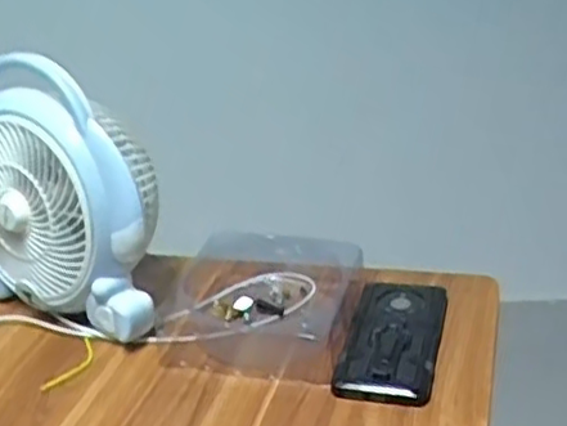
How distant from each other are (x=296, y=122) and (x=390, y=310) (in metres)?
0.233

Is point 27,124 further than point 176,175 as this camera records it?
No

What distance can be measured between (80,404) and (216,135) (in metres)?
0.445

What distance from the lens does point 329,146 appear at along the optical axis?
31.14 inches

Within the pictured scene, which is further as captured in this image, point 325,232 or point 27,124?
point 325,232

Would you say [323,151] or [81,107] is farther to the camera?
[323,151]

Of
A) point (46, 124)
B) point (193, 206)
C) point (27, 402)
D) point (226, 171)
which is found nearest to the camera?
point (27, 402)

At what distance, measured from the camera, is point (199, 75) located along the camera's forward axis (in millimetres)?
1075

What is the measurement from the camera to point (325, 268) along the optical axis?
2.791ft

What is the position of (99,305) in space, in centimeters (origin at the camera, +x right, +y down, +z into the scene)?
(-18.0, 9.1, 75.6)

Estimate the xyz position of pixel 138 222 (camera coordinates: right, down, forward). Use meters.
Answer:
(-0.136, 0.008, 0.722)

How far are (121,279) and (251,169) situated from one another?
0.309m

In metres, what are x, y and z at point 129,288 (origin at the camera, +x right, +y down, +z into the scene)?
(-0.148, 0.073, 0.740)

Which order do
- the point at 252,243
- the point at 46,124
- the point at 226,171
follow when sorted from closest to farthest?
the point at 46,124
the point at 252,243
the point at 226,171

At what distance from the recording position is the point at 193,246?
124.5 centimetres

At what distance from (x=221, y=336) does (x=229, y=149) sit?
0.358 metres

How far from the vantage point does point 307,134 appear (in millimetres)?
826

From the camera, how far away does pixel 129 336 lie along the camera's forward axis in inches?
29.29

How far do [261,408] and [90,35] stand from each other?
1.002 m

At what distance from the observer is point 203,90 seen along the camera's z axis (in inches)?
40.23

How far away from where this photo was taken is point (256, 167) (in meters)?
0.993

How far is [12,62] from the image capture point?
2.543 ft

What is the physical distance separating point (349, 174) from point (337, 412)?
26.7 cm
